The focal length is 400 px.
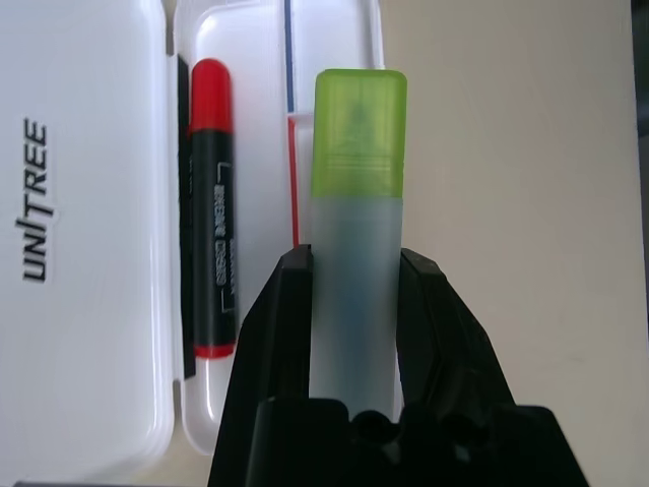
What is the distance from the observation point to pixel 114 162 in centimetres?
15.4

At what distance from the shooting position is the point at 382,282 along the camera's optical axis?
113 mm

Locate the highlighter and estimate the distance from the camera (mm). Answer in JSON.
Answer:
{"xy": [355, 203], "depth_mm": 111}

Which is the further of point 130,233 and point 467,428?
point 130,233

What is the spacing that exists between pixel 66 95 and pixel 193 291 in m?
0.084

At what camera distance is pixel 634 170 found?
15.2 cm

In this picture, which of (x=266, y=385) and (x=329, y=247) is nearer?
(x=266, y=385)

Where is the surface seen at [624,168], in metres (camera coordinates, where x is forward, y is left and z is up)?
(0.153, -0.115, 0.029)

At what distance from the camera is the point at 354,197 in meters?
0.111

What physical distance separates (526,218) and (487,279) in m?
0.029

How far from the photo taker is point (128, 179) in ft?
0.516

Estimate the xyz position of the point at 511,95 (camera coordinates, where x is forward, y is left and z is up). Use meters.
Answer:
(0.162, -0.076, 0.060)

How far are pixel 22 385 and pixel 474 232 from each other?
16.5 centimetres

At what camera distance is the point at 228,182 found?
16.7 cm

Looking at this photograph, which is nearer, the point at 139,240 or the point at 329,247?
the point at 329,247

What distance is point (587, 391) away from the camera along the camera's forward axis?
148 millimetres

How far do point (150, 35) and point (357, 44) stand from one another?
87 mm

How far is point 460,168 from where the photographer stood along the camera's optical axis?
163mm
